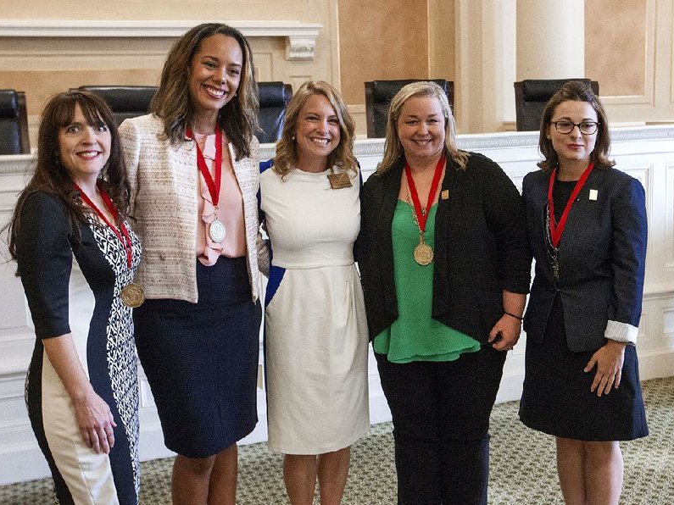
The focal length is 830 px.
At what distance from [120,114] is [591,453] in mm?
2629

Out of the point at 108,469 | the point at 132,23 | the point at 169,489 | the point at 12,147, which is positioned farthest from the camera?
the point at 132,23

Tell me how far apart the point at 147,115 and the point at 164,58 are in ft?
13.7

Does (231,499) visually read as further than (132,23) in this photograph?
No

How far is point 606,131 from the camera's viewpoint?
89.4 inches

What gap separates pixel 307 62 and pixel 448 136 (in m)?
4.29

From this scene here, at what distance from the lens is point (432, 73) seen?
6.93 meters

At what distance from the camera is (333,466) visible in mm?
2473

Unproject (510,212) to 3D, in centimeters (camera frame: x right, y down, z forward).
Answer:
(48, -11, 230)

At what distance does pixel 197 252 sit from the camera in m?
2.14

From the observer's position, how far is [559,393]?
2.31m

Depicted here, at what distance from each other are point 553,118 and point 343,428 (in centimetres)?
107

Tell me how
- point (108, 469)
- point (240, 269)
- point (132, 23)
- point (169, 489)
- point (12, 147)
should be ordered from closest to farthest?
1. point (108, 469)
2. point (240, 269)
3. point (169, 489)
4. point (12, 147)
5. point (132, 23)

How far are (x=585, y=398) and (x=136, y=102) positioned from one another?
8.50ft

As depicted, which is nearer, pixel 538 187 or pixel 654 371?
pixel 538 187

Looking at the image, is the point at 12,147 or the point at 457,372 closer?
the point at 457,372

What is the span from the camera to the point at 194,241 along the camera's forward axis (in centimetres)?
210

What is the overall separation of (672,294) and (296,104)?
107 inches

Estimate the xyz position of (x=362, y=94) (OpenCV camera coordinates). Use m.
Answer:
(0.21, -1.29, 6.74)

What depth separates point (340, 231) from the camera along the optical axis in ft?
7.68

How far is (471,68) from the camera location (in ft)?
20.9

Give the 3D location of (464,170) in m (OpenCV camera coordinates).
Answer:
(0.36, -0.23, 2.31)

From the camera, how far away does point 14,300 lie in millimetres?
3142
